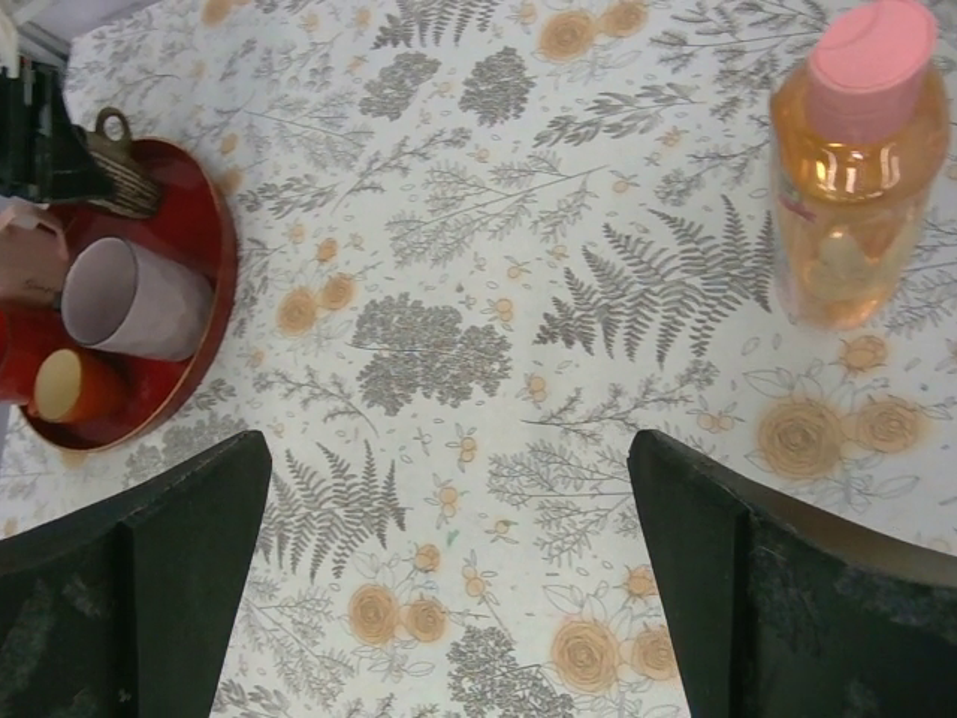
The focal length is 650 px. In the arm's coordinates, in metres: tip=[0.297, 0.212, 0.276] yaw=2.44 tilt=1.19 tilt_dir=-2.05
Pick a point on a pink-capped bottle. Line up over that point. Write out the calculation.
Pink-capped bottle: at (862, 130)
Where the gripper would land: (668, 499)
Error right in the picture ≈ 0.100 m
Error up in the picture ≈ 0.098 m
Picture right, in the arm's axes = (cos(yaw), sin(yaw)) = (cos(2.44), sin(2.44)) = (-0.764, 0.645)
Picture up, in the arm's axes = (-sin(yaw), cos(yaw)) = (-0.645, -0.764)
Move = error right × picture right + error up × picture up = 0.100 × (-0.764, 0.645) + 0.098 × (-0.645, -0.764) = (-0.140, -0.010) m
Target = tip + move = (0.297, 0.212) + (-0.140, -0.010) = (0.157, 0.202) m
Distance to move = √((-0.140)² + (-0.010)²) = 0.140 m
Lined up already (within 0.02 m)? 0.140 ≥ 0.02, so no
